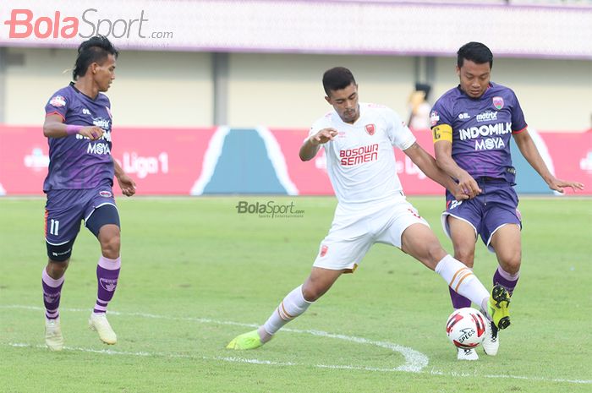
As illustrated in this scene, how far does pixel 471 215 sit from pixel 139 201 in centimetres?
3162

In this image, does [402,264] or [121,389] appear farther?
[402,264]

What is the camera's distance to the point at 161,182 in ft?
161

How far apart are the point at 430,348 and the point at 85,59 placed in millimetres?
3387

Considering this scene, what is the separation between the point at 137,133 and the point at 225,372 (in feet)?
111

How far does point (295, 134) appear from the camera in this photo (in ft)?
164

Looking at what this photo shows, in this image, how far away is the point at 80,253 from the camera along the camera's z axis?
103 feet

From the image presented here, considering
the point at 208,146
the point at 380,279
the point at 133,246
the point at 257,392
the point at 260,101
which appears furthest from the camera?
the point at 260,101

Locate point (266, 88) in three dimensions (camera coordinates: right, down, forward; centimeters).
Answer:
(-96, -357, 7575)

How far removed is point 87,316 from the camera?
20812 mm

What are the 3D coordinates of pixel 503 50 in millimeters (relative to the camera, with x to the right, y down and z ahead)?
(6846, -4825, 75750)

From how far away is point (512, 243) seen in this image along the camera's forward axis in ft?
55.2

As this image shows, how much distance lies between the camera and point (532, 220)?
42.6 metres

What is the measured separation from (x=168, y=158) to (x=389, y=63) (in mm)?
28805

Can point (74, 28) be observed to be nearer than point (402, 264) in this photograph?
No

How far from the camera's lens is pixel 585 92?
79.0 m

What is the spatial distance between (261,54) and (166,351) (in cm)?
5865

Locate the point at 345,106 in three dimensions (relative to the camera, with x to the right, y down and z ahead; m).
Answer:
(0.35, -0.65, 16.37)

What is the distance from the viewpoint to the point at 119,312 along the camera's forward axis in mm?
21281

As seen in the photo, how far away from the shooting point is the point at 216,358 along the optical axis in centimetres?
1622

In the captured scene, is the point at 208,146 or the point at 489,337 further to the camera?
the point at 208,146

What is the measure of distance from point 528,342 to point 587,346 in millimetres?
638

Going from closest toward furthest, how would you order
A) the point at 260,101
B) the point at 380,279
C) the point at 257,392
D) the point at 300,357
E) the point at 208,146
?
the point at 257,392 → the point at 300,357 → the point at 380,279 → the point at 208,146 → the point at 260,101
